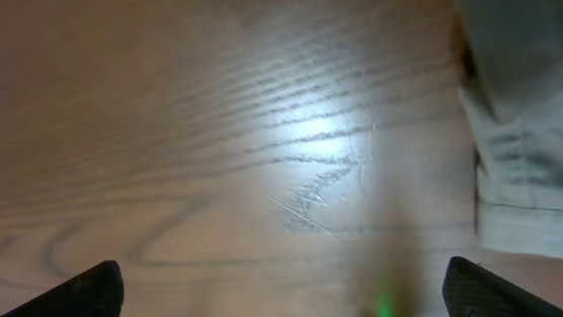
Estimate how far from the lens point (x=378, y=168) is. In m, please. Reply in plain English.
0.163 m, roughly.
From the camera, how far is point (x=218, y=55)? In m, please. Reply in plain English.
Depth: 0.142 m.
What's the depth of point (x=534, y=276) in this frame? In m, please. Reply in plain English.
Roughly 0.188 m from the viewpoint.
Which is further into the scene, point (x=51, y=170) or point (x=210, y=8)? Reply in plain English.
My answer is point (x=51, y=170).
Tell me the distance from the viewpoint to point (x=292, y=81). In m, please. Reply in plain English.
Its depth is about 0.144 m.
